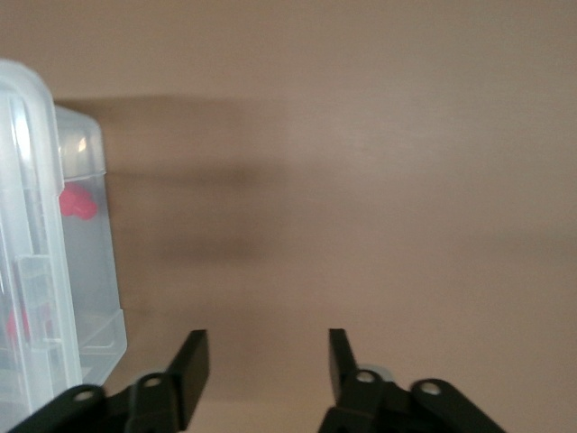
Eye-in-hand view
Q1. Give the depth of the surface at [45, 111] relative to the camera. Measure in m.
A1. 0.280

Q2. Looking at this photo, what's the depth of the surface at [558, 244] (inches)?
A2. 17.1

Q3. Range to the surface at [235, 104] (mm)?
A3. 429

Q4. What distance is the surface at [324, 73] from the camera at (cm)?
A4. 41.5

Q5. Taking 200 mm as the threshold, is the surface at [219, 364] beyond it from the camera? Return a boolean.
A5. True

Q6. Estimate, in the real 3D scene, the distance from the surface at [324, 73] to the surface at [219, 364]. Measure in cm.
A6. 41.5

